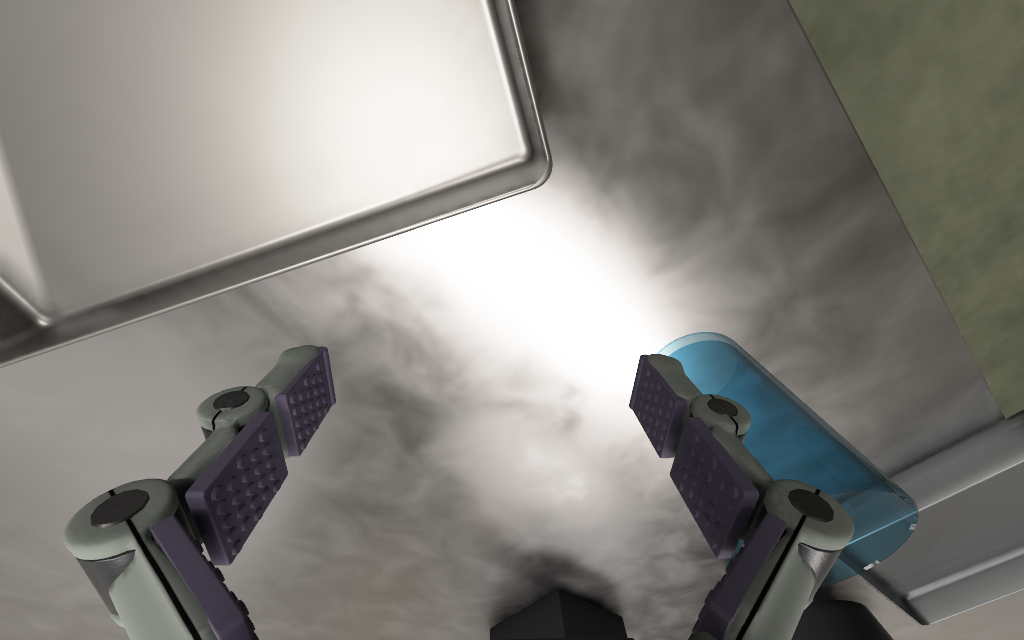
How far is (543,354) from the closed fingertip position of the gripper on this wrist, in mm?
141

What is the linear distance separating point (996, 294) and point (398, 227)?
2081mm

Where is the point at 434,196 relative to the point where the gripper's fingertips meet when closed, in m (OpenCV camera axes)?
(-0.033, -0.086, 0.071)

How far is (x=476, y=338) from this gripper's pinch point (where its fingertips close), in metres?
0.129

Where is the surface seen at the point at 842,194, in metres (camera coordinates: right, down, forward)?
(0.196, -0.074, 0.230)

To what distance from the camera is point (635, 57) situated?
0.189 m

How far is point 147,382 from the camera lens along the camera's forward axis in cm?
26.7

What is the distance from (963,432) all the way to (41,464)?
2.530 ft

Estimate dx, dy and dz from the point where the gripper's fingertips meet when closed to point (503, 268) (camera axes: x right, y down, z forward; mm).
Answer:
(4, -52, 102)

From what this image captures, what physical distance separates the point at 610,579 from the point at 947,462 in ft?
1.114

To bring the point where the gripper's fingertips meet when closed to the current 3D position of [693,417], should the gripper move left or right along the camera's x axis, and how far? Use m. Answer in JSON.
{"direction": "right", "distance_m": 0.058}

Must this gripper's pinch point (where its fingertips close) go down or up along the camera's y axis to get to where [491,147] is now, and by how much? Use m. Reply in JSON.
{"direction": "up", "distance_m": 0.110}

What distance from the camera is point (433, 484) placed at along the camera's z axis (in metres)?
0.340

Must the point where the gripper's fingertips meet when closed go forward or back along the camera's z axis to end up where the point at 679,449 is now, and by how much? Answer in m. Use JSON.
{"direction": "back", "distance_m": 0.029}

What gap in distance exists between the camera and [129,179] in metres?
0.200

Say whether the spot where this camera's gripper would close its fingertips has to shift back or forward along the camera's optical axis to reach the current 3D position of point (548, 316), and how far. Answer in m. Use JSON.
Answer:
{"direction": "forward", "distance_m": 0.122}

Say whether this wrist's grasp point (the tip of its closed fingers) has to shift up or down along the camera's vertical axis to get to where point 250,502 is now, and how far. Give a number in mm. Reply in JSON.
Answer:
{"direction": "down", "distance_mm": 23}

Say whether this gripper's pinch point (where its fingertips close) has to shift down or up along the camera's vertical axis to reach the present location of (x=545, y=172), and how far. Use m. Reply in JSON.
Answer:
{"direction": "up", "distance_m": 0.083}

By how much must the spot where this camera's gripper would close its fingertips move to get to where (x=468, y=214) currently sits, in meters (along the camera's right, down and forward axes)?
(-0.016, -0.080, 0.084)

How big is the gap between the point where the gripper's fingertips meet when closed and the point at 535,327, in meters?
0.129
